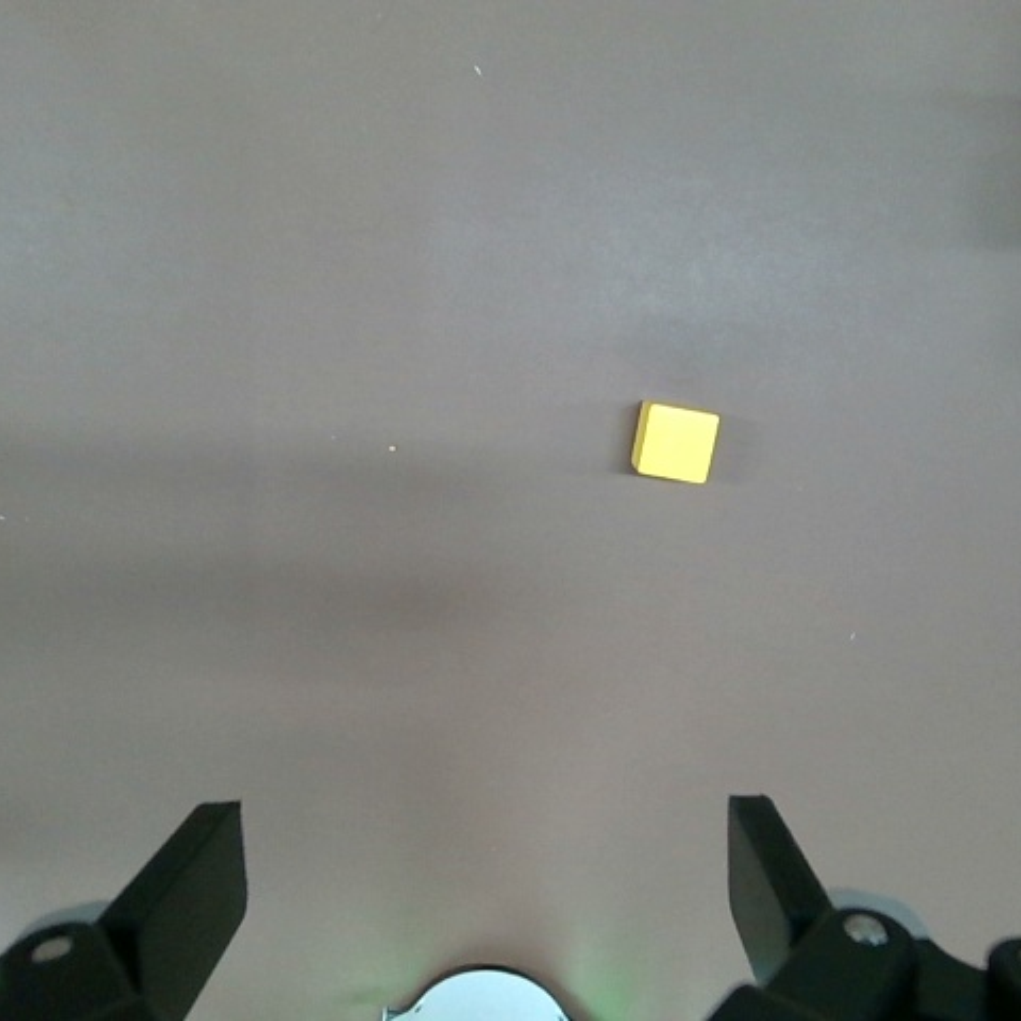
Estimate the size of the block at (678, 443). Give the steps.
Real span ≈ 5.9 cm
Opposite edges: (632, 436), (714, 450)
Span in the image = √((714 − 632)² + (450 − 436)²) = 83 px
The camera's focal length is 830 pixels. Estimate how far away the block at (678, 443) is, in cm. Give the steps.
Distance from the camera = focal length × real span / span in the image = 830 × 5.9 / 83 = 59.0 cm
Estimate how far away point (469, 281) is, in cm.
60.4
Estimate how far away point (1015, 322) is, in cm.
60.5
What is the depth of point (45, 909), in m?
0.713
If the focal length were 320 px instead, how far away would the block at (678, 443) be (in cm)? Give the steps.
Distance from the camera = focal length × real span / span in the image = 320 × 5.9 / 83 = 22.7 cm
